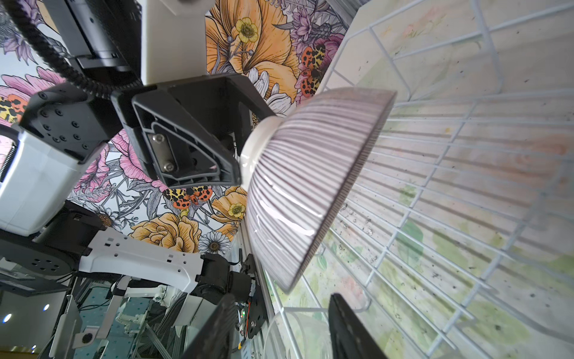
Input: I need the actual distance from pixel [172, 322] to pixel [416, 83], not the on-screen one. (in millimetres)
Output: approximately 1069 millimetres
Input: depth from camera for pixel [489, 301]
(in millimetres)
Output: approximately 163 millimetres
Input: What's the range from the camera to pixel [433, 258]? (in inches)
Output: approximately 8.2 inches
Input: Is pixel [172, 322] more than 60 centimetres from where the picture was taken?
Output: yes
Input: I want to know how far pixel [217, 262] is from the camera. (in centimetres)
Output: approximately 45.1 centimetres
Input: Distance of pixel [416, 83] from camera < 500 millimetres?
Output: yes
